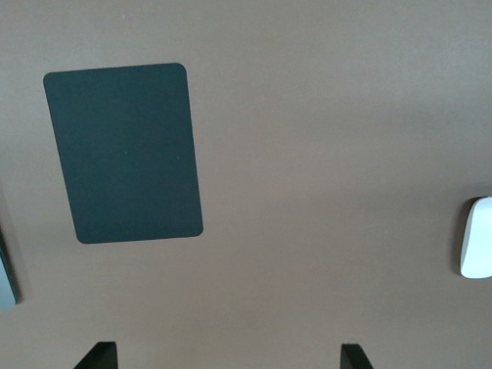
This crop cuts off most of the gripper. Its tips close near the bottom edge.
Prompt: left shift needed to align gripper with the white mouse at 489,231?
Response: nope

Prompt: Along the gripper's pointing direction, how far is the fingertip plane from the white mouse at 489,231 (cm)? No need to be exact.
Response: 32

